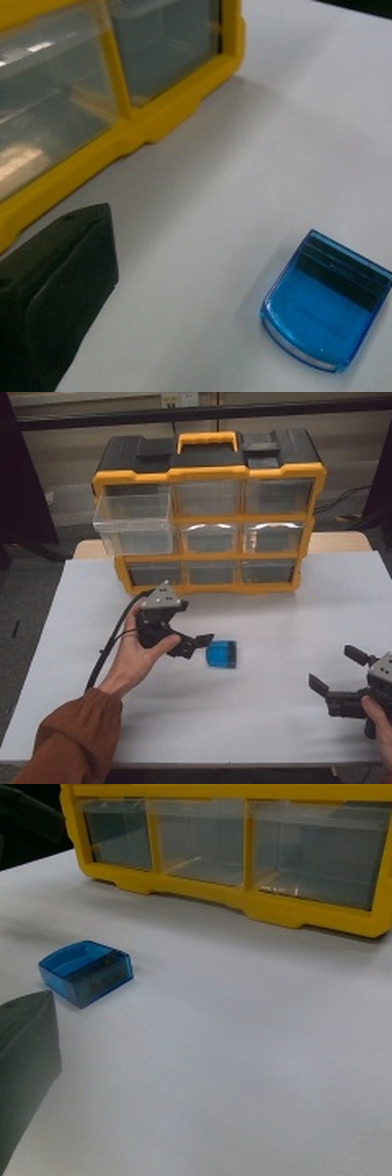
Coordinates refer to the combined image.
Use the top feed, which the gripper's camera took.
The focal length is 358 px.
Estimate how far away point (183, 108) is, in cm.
28.1
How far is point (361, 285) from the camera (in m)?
0.179
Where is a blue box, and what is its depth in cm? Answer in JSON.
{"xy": [328, 299], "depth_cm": 17.8}
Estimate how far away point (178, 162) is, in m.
0.258
